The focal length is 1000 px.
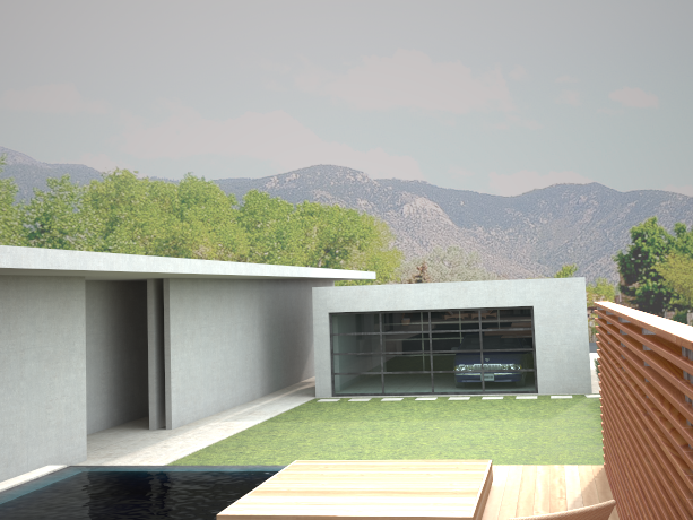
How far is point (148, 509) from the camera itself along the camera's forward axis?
9510 millimetres

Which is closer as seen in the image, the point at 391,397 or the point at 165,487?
the point at 165,487

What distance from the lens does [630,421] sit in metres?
6.52

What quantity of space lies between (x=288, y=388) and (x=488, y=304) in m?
6.71

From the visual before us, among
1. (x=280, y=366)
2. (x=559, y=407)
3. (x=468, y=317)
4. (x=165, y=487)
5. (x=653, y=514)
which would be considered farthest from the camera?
(x=280, y=366)

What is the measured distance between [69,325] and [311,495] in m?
8.42

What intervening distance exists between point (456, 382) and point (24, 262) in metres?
15.2

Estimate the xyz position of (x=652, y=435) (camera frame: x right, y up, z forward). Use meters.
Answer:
(1.60, -0.91, 5.31)

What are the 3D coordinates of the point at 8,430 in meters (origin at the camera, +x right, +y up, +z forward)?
(-4.70, -2.35, 14.07)

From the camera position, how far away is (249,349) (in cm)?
2525

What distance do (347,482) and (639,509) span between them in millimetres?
3381

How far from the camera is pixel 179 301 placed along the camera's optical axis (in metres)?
20.6

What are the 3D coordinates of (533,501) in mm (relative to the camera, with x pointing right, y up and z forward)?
(1684, -2172, 9216)

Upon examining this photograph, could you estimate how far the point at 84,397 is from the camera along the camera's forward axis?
1635cm

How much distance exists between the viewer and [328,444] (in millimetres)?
17309

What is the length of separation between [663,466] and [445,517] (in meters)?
3.31

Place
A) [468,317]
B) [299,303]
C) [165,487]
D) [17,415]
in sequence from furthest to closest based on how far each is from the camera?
1. [299,303]
2. [468,317]
3. [17,415]
4. [165,487]

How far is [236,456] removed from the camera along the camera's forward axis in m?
16.4

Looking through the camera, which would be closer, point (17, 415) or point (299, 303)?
point (17, 415)

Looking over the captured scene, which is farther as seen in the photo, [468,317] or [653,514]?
[468,317]

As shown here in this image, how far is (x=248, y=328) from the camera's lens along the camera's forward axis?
2523cm

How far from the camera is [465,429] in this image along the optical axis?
1874 cm

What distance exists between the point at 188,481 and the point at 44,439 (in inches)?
198
